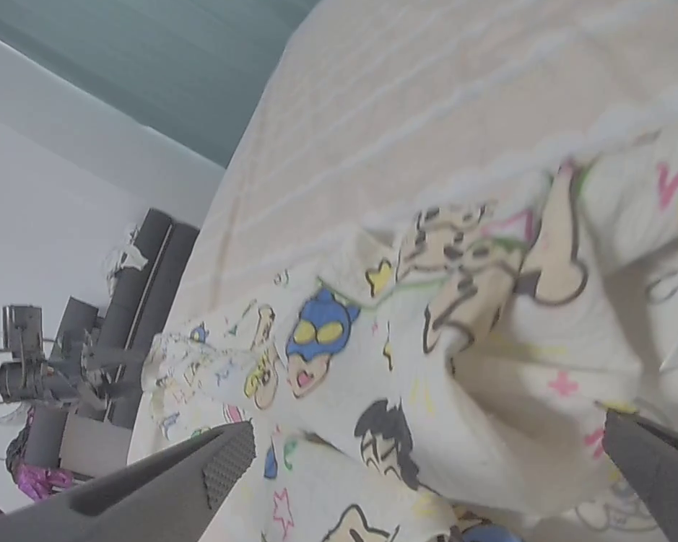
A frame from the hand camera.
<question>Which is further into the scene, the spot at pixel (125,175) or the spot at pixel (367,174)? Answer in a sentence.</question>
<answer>The spot at pixel (125,175) is further away.</answer>
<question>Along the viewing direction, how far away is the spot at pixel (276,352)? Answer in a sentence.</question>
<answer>It's roughly 0.7 ft from the lens.</answer>
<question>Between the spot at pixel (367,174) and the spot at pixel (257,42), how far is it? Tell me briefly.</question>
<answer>Around 5.5 ft.</answer>
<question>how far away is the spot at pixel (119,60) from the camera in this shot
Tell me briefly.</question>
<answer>Around 5.7 ft.</answer>
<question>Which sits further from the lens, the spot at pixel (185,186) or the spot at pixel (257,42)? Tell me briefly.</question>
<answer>Farther: the spot at pixel (185,186)</answer>
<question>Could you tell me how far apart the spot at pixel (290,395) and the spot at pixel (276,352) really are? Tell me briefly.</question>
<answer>0.1 ft or so.</answer>
